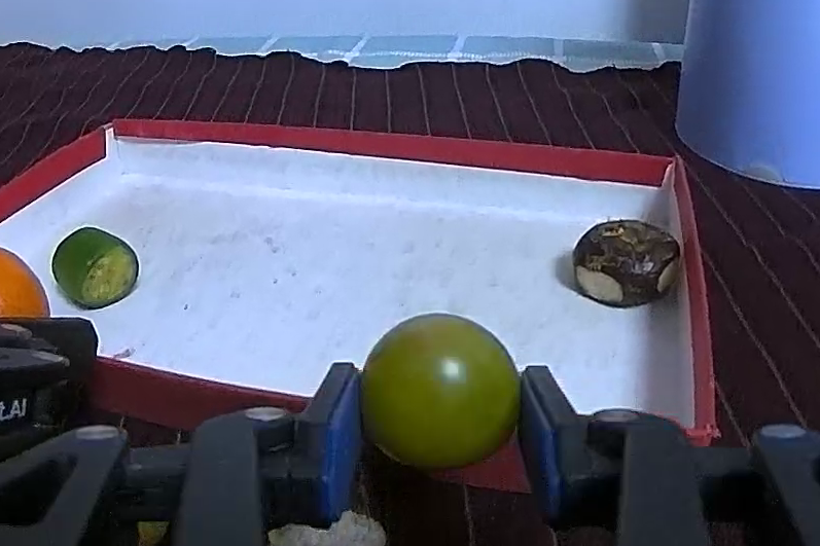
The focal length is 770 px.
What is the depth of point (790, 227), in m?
0.36
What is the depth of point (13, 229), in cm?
34.8
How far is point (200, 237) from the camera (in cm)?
36.8
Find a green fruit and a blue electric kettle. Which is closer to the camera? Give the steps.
Green fruit: pixel (440, 384), depth ≈ 12.8 cm
Blue electric kettle: pixel (806, 59), depth ≈ 39.2 cm
Compare the depths: 12.8 < 39.2
Closer to the camera: green fruit
